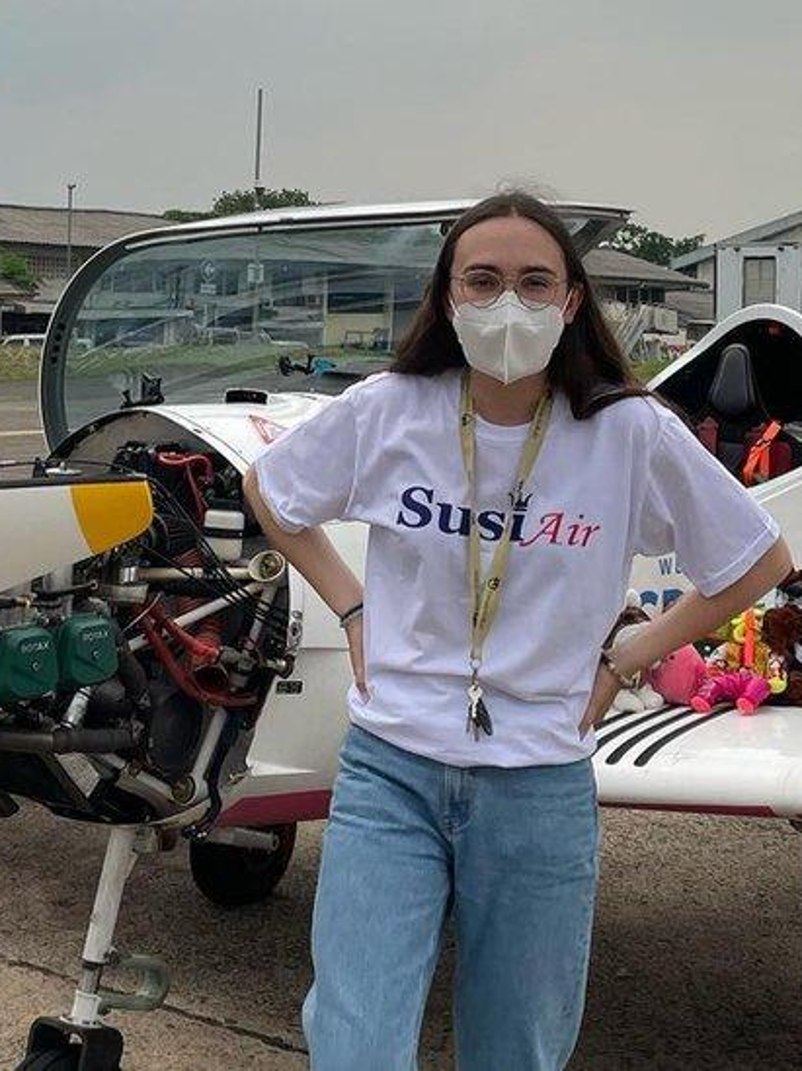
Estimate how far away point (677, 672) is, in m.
4.590
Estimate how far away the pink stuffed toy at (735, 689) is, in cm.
456.2
